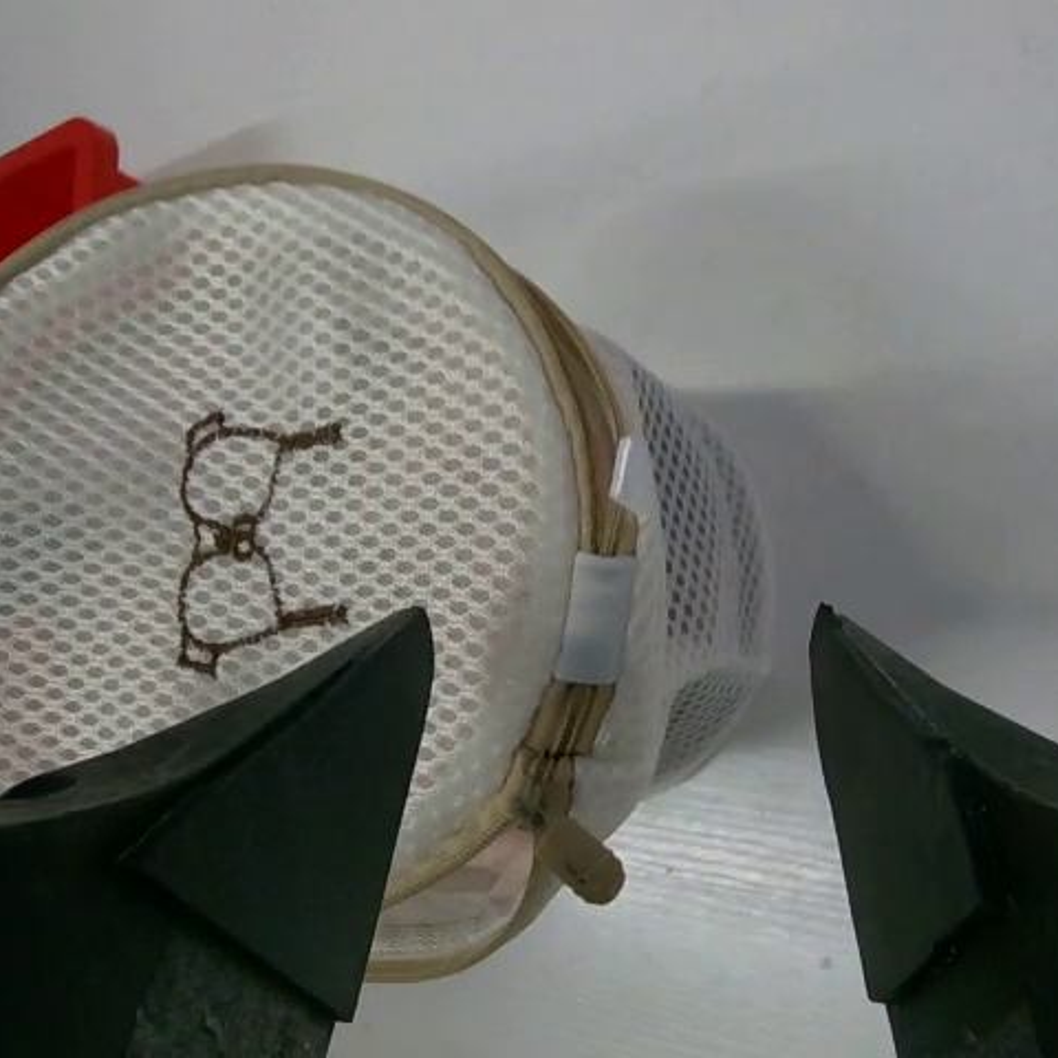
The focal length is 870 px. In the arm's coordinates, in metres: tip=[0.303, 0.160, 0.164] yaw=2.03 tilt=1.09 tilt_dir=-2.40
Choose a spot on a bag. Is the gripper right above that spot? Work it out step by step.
Bag: at (256, 413)
Spot straight below the gripper: (661, 633)
Gap right in the image ≈ -0.083 m
Gap up in the image ≈ 0.047 m
Image right, in the arm's axes = (cos(yaw), sin(yaw)) = (cos(2.03), sin(2.03)) = (-0.443, 0.896)
Image up, in the arm's axes = (-sin(yaw), cos(yaw)) = (-0.896, -0.443)
Move = gap right × image right + gap up × image up = -0.083 × (-0.443, 0.896) + 0.047 × (-0.896, -0.443) = (-0.005, -0.095) m
Goal = tip + move = (0.303, 0.160) + (-0.005, -0.095) = (0.298, 0.065) m
Distance to move = √((-0.005)² + (-0.095)²) = 0.095 m
Lined up (within 0.02 m)? 0.095 ≥ 0.02, so no
